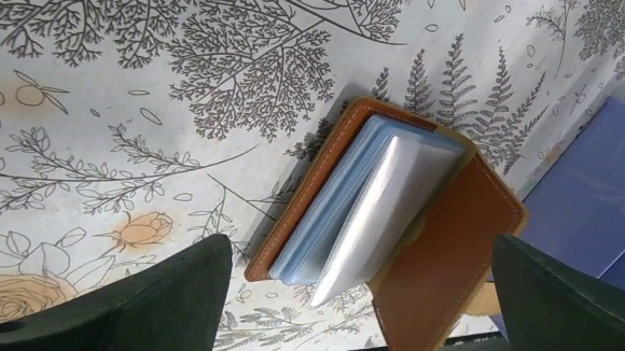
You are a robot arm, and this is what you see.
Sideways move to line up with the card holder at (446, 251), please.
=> right: 3.9 cm
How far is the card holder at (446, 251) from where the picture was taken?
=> 22.1 cm
